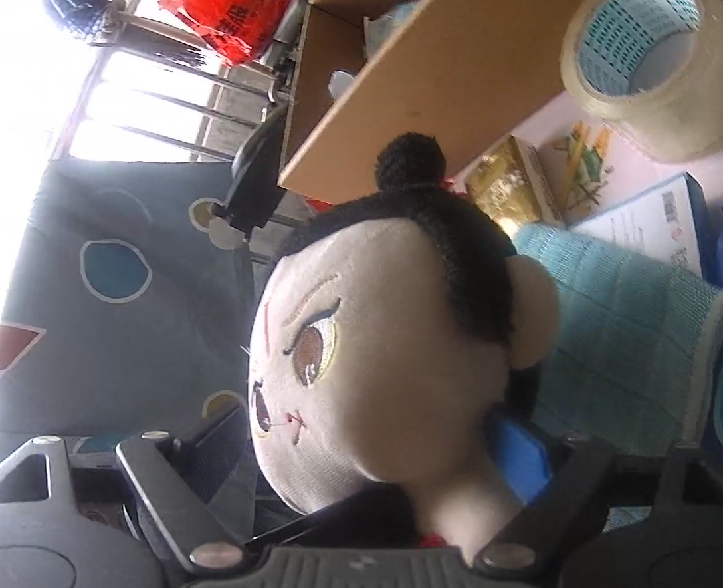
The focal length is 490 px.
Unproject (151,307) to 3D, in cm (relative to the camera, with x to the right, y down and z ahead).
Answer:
(-62.0, 4.0, 137.7)

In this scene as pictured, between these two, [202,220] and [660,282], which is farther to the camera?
[202,220]

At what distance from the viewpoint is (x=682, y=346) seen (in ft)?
0.527

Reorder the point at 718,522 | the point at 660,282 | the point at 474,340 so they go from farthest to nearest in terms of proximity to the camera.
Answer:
the point at 660,282
the point at 474,340
the point at 718,522

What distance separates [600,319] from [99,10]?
1.599 m

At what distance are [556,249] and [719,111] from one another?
0.115 metres

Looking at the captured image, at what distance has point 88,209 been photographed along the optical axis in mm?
1324

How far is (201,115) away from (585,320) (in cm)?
166.8

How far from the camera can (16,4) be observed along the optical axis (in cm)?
142.2

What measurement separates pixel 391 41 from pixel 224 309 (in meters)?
1.285

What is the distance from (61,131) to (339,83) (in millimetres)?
1273

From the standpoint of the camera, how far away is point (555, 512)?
6.6 cm

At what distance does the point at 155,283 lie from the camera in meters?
1.396

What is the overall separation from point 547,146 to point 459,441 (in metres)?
0.254

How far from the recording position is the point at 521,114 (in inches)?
13.37

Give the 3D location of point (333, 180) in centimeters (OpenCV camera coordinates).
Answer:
(-2.4, -9.8, 42.5)

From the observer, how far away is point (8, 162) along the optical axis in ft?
4.664

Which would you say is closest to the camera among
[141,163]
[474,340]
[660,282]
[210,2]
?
[474,340]

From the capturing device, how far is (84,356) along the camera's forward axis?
4.142 feet

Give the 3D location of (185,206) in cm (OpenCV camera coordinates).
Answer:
(-54.8, -27.1, 146.4)

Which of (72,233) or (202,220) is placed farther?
(202,220)

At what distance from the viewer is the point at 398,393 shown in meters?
0.139

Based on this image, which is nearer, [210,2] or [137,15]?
[210,2]
